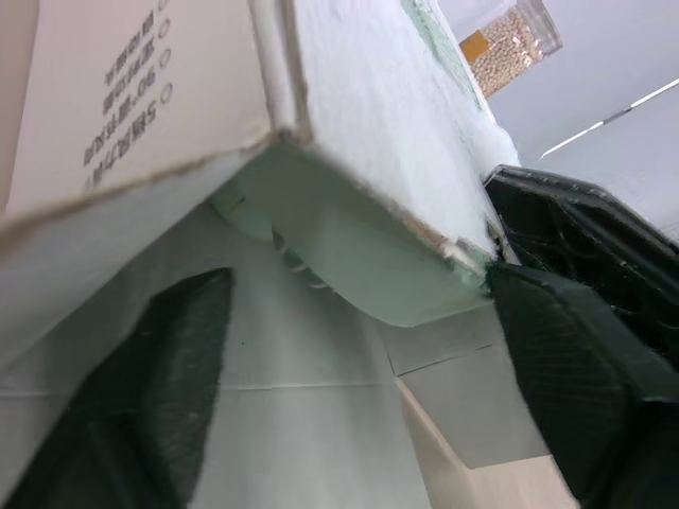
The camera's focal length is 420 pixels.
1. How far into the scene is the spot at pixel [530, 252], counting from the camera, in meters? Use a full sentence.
The spot at pixel [530, 252] is at a depth of 0.123 meters.
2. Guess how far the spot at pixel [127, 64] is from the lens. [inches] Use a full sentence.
In camera coordinates, the spot at pixel [127, 64] has a depth of 2.6 inches.
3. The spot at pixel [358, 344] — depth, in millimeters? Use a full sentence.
Relative to the camera, the spot at pixel [358, 344] sits at a depth of 182 millimeters.
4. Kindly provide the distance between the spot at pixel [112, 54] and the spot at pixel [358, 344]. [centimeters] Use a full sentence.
The real-world distance between the spot at pixel [112, 54] and the spot at pixel [358, 344] is approximately 14.1 centimeters.
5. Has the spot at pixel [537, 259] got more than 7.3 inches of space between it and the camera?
no
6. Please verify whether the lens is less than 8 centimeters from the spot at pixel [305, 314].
no
